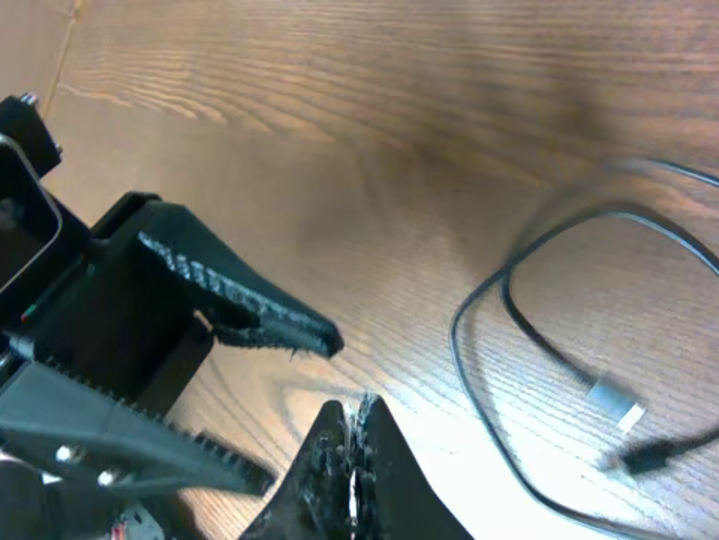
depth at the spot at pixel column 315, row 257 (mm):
421
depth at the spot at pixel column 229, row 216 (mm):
494
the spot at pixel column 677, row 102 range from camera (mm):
282
